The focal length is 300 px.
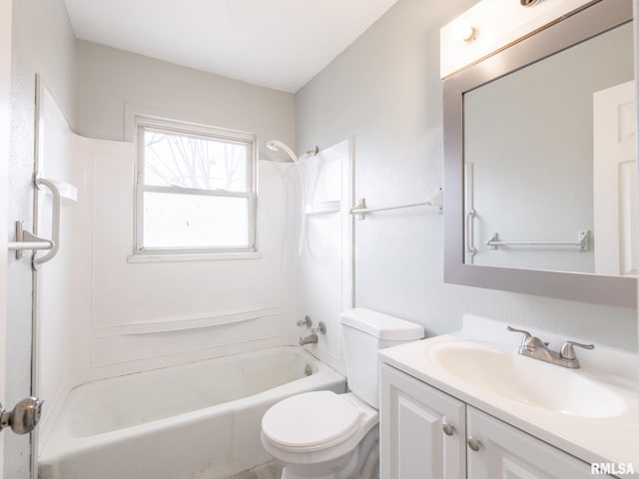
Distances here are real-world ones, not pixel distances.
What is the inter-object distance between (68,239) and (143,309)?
2.06ft

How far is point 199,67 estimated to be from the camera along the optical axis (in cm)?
222

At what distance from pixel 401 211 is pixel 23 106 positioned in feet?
5.18

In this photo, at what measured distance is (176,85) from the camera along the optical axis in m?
2.19

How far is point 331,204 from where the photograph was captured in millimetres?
2102

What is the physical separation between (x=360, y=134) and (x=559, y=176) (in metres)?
1.12

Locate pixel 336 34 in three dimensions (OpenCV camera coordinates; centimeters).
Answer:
(11, -125, 185)

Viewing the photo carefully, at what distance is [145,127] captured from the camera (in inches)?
84.7

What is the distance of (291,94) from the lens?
2619 mm

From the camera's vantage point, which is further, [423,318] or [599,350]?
[423,318]

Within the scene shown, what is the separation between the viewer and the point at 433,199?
1.34 metres

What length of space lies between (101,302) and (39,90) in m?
1.28

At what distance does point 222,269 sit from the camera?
2326 mm

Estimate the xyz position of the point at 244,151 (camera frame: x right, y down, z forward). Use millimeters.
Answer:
(-624, -731, 2510)

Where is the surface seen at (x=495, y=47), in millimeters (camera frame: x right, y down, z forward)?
(636, -694, 1095)

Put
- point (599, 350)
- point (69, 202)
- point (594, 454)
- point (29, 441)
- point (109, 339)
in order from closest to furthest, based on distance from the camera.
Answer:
point (594, 454), point (599, 350), point (29, 441), point (69, 202), point (109, 339)

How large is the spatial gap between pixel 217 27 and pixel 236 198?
1.14m

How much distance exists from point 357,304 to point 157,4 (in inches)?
79.2

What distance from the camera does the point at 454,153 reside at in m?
1.23

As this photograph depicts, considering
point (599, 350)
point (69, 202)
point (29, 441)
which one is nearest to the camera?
point (599, 350)

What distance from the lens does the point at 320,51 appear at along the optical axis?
6.64ft

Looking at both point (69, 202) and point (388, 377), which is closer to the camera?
point (388, 377)
